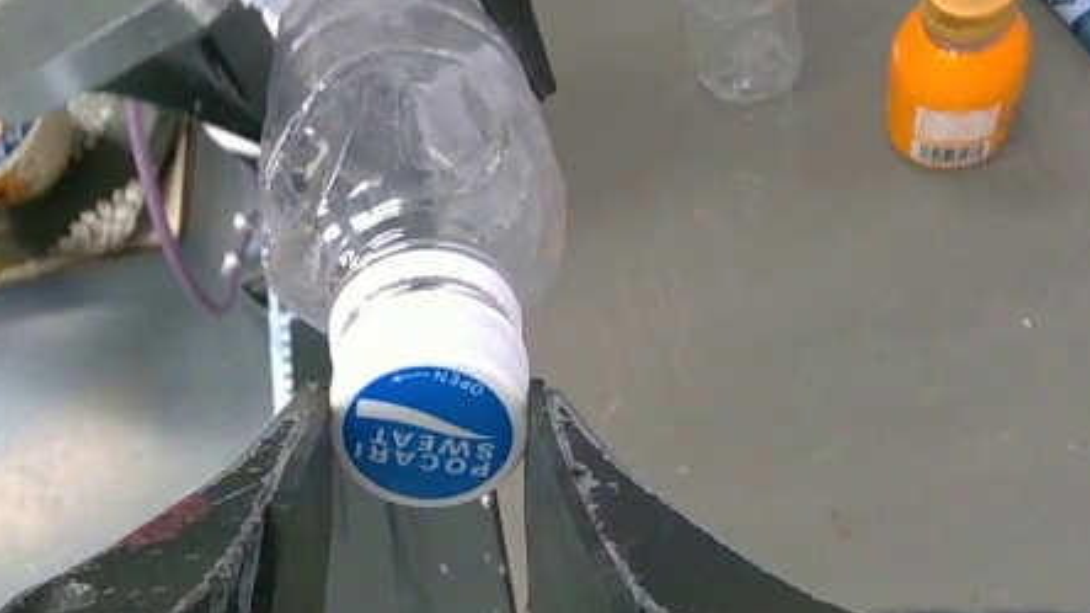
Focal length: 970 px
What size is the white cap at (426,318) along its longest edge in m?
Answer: I make the white cap at (426,318) about 0.039 m.
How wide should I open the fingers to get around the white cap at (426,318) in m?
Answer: I'd say 0.027 m.
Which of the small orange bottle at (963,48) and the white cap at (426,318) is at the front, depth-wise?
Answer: The white cap, by the look of it.
